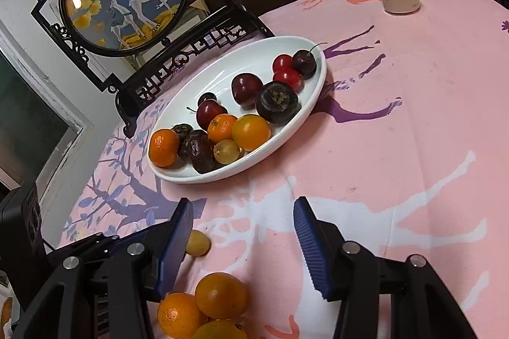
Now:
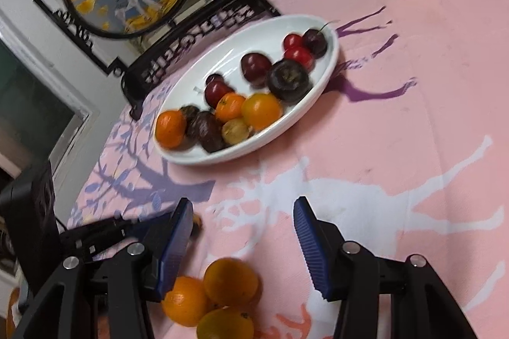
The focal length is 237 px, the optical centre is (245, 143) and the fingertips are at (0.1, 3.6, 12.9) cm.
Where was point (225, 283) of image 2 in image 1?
[218, 296]
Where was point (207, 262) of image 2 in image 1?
[199, 277]
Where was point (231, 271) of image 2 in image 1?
[222, 284]
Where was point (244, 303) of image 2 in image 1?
[235, 316]
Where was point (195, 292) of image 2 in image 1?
[188, 307]
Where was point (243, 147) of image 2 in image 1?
[234, 167]
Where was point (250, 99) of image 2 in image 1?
[241, 120]
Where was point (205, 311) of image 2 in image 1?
[199, 324]
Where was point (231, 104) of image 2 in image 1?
[222, 125]
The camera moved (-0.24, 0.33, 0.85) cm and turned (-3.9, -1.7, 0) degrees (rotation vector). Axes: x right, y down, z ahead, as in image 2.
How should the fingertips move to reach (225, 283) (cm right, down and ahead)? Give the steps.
Same point in image 1: (218, 296)
Lens distortion: too large to triangulate
Estimated depth ≈ 12.9 cm
Right of the camera ≈ -1.2 cm
Down from the camera ≈ 8.8 cm
From the fingertips = (right, down, depth) − fingertips = (-1.2, 8.8, 12.9) − (0.1, 3.6, 12.9) = (-1.3, 5.2, 0.0) cm
Between the fingers? no
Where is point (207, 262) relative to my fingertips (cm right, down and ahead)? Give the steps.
Same point in image 1: (199, 277)
Lens distortion: too large to triangulate
Estimated depth ≈ 17.9 cm
Right of the camera ≈ -3.1 cm
Down from the camera ≈ 10.0 cm
From the fingertips = (right, down, depth) − fingertips = (-3.1, 10.0, 17.9) − (0.1, 3.6, 12.9) = (-3.2, 6.4, 5.0) cm
Between the fingers? no
